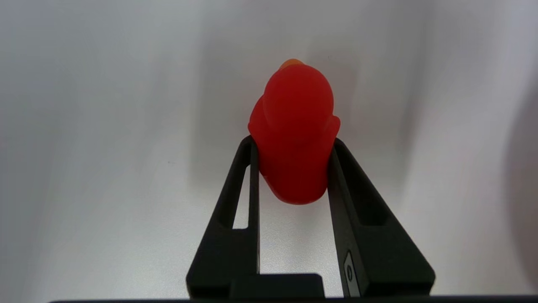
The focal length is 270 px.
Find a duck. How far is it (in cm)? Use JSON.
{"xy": [296, 131], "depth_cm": 9.5}
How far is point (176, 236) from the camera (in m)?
0.143
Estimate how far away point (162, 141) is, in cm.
14.0
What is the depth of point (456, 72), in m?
0.139
